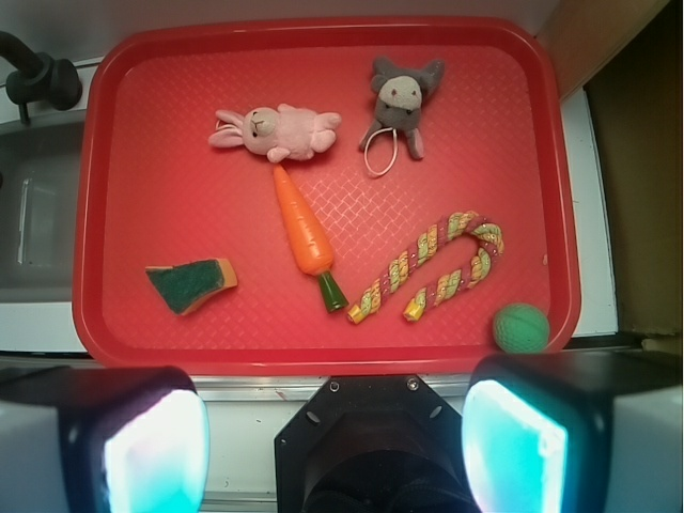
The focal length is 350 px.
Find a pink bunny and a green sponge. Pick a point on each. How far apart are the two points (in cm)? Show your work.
Pink bunny: at (277, 130), depth ≈ 28.0 cm
Green sponge: at (191, 285), depth ≈ 27.0 cm
Difference across the image ≈ 13.9 cm
Depth difference = 28.0 - 27.0 = 1.0 cm
Distance = sqrt(difference across the image^2 + depth difference^2) = sqrt(13.9^2 + 1.0^2) = 13.9 cm
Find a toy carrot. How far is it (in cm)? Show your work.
Location: (304, 229)
Opposite edges: (281, 166), (334, 311)
Size in the image = sqrt((334 - 281)^2 + (311 - 166)^2) = 154 px
Real size ≈ 12.8 cm
Distance from the camera = focal length * real size / size in the image = 350 * 12.8 / 154 = 29.1 cm
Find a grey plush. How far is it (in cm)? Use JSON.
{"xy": [402, 99], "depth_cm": 27.2}
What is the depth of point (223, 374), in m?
0.284
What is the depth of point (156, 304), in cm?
30.4
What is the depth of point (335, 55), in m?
0.319
